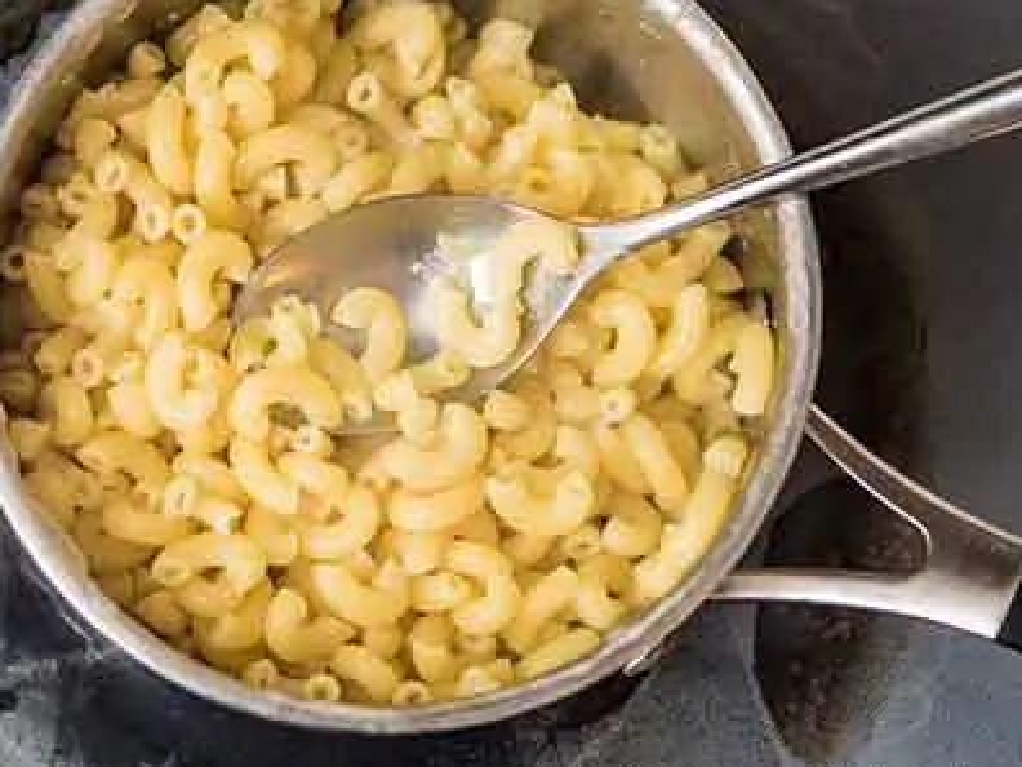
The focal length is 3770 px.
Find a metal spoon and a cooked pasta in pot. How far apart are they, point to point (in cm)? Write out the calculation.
Metal spoon: pixel (914, 135), depth ≈ 66.6 cm
Cooked pasta in pot: pixel (274, 391), depth ≈ 71.0 cm
Offset across the image ≈ 12.2 cm
Depth offset = 71.0 - 66.6 = 4.4 cm
Distance = √(offset across the image² + depth offset²) = √(12.2² + 4.4²) = 13.0 cm
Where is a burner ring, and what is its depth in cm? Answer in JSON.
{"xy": [89, 747], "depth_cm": 74.9}
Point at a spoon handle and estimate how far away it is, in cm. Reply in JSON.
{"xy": [1012, 102], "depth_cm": 65.3}
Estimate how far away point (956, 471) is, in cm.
75.7
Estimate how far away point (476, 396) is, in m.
0.72
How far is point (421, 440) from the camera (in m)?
0.71
